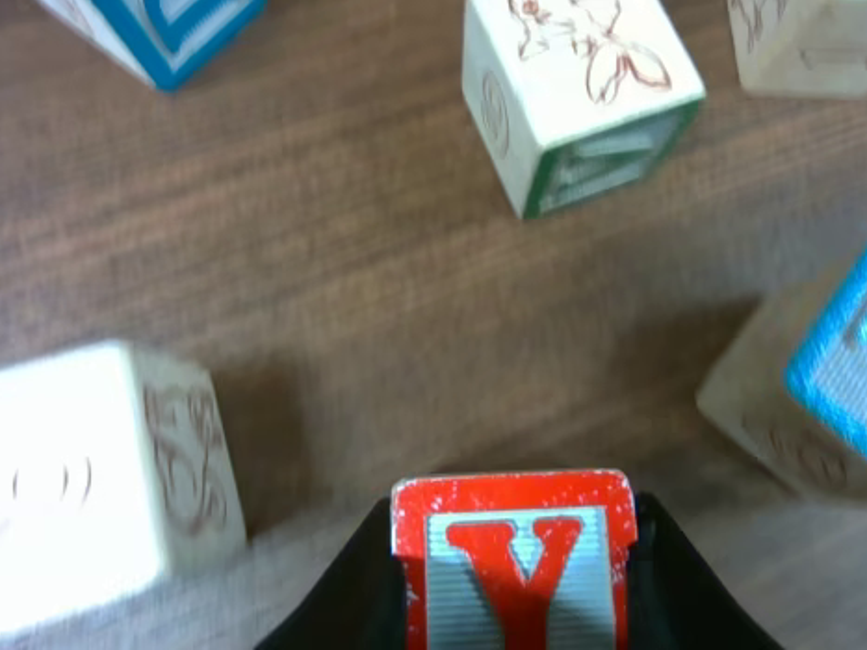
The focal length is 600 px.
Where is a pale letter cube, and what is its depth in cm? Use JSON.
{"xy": [583, 91], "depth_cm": 9.5}
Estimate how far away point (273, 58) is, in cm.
12.5
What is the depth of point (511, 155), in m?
0.108
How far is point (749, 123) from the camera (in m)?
0.133
